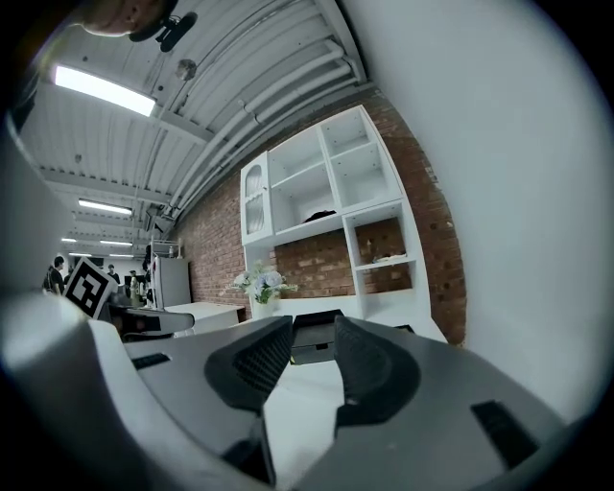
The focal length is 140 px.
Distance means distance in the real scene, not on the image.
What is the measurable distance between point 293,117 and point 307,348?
6.086 ft

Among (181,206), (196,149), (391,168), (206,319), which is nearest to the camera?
(391,168)

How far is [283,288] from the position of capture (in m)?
0.467

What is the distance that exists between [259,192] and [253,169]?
0.801 feet

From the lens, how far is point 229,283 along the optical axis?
4.923 ft

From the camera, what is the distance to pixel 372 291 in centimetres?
80.8

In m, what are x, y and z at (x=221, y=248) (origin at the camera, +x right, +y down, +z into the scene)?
(-1.098, 0.051, 1.642)

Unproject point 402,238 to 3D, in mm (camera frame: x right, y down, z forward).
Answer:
(537, -37, 753)

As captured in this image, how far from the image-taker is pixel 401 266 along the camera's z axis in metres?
0.745

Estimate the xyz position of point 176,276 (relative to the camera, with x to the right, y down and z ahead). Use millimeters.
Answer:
(-2220, 533, 1881)

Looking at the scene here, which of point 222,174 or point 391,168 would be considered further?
point 222,174

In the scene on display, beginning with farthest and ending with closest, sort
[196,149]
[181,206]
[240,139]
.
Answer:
[181,206] > [196,149] > [240,139]

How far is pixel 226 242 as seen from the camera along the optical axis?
62.40 inches

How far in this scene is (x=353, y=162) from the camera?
722mm

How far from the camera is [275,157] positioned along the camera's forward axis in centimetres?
97.5

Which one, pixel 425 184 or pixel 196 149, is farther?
pixel 196 149

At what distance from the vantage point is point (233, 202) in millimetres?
1589

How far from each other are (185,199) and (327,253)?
2643mm

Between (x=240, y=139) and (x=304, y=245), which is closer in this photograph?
(x=304, y=245)

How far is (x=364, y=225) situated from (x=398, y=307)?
50.4 centimetres

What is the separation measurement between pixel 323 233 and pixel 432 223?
68.3 cm

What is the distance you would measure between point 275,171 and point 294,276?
2.622 ft

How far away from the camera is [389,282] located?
2.522 ft
